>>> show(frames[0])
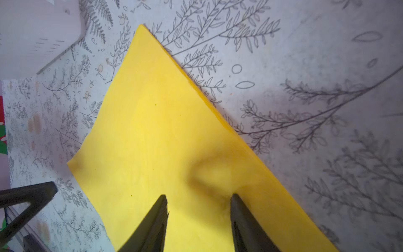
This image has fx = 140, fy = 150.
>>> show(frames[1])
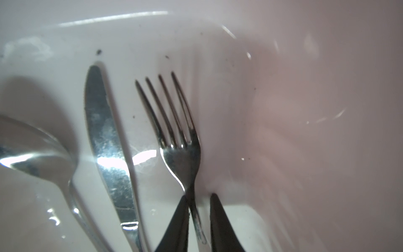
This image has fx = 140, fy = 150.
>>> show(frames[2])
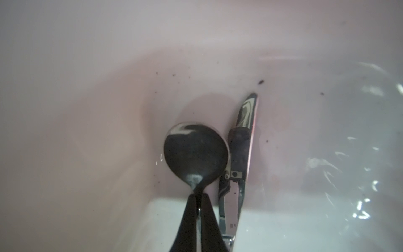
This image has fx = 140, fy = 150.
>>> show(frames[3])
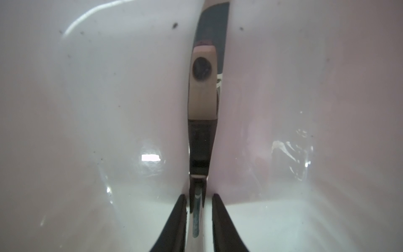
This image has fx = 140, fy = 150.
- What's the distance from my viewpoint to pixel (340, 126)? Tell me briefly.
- Depth: 76 mm.
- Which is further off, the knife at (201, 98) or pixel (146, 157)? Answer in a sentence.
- I think pixel (146, 157).
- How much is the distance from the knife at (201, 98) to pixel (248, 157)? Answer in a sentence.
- It's about 46 mm.
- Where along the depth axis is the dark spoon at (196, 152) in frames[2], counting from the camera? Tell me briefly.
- Roughly 76 mm from the viewpoint.
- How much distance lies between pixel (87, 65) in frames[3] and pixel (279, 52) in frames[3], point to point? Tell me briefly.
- 91 mm
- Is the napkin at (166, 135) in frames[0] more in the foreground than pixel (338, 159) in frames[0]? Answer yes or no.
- No
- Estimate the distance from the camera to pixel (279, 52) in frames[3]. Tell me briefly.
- 66 mm, roughly.
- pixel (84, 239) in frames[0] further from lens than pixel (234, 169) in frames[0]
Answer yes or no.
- Yes
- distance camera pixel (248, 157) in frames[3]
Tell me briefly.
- Around 86 mm.
